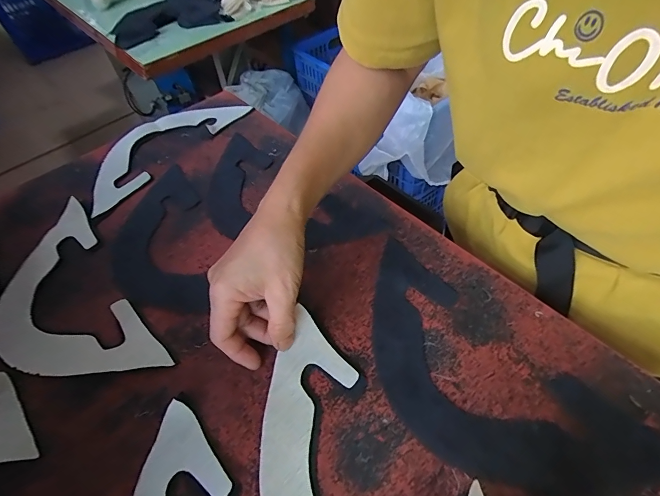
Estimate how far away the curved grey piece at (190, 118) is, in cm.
51.9
